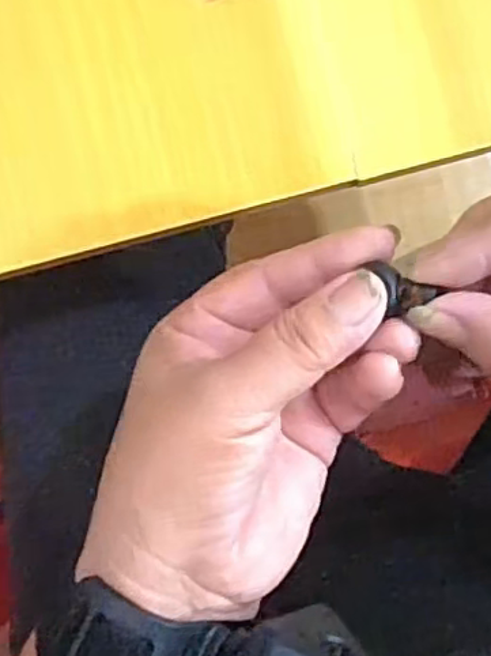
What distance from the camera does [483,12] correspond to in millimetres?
312

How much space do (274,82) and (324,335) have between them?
0.14 meters

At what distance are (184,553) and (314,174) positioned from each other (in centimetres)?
16.0

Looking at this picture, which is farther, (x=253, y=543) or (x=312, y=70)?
(x=312, y=70)

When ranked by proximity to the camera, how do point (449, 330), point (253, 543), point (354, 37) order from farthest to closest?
point (354, 37) → point (253, 543) → point (449, 330)

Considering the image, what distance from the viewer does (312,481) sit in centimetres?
25.9

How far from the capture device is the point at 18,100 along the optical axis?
1.068 ft

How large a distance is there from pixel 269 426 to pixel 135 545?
0.167ft

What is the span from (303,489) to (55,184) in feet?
0.54

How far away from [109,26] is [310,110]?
92 mm

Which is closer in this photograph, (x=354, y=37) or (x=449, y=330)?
(x=449, y=330)

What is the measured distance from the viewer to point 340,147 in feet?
1.02

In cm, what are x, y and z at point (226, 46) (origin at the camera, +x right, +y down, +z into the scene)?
(-0.8, -11.6, 31.8)

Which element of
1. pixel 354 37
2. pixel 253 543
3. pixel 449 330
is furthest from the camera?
pixel 354 37

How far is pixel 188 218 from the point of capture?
0.32 metres

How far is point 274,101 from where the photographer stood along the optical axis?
0.31m

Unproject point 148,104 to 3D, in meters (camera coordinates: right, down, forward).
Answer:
(-0.040, -0.093, 0.323)

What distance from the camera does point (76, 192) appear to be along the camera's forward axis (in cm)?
32.5

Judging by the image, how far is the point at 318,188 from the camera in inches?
12.40

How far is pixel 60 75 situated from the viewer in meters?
0.33

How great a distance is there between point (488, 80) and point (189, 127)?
0.412ft

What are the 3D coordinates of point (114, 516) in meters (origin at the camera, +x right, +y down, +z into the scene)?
(-0.037, 0.054, 0.231)

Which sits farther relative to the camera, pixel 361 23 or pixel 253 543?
pixel 361 23
